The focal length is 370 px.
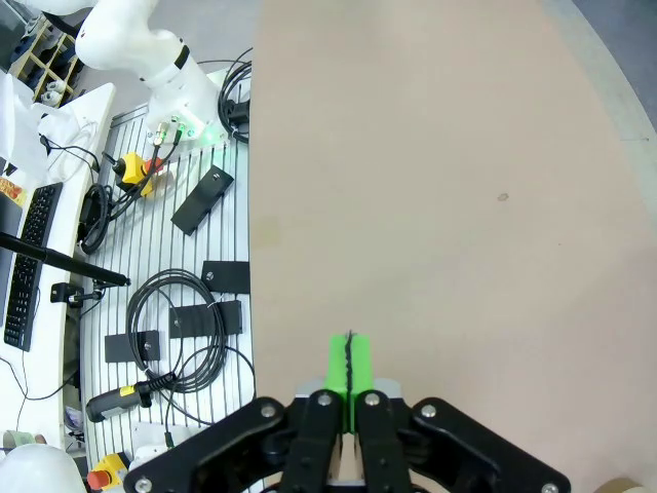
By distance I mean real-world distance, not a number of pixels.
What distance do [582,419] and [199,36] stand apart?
2.606 metres

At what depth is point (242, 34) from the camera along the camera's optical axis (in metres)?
1.903

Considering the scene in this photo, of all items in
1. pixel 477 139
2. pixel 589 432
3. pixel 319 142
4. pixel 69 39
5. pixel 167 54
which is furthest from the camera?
pixel 69 39

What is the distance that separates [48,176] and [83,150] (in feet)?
0.577

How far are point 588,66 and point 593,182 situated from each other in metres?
1.637

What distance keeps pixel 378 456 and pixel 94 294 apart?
75.3cm

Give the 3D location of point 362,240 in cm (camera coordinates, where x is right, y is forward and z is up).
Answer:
(4.4, 47.7, 2.1)

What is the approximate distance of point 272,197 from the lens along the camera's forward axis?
525 mm

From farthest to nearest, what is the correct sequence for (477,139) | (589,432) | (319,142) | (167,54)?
(167,54) → (319,142) → (477,139) → (589,432)

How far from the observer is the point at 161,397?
0.622m

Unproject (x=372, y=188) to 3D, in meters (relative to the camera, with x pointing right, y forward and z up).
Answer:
(0.059, 0.494, 0.093)

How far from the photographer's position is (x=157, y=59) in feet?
1.851

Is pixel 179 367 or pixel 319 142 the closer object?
pixel 319 142

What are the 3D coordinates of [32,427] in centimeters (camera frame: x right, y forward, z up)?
(-71.0, 59.9, -40.9)

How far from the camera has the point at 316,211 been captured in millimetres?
503

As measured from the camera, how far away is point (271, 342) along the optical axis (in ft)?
1.525

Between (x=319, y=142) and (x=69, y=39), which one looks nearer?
(x=319, y=142)

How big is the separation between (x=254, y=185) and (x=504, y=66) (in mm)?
458

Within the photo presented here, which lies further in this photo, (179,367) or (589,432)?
(179,367)

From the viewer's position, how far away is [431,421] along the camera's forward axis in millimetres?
93

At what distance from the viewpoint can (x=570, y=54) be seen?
1.600 ft

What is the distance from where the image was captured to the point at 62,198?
0.761 meters

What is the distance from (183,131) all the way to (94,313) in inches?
18.10
